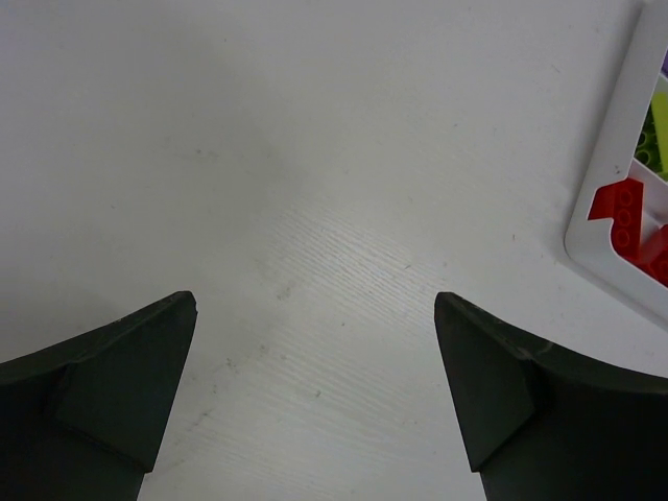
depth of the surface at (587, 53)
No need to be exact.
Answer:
34 centimeters.
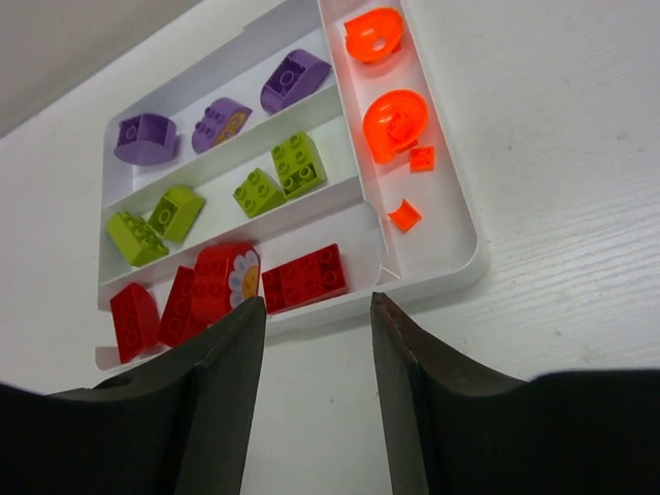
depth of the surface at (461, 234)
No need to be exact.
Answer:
26 centimeters.
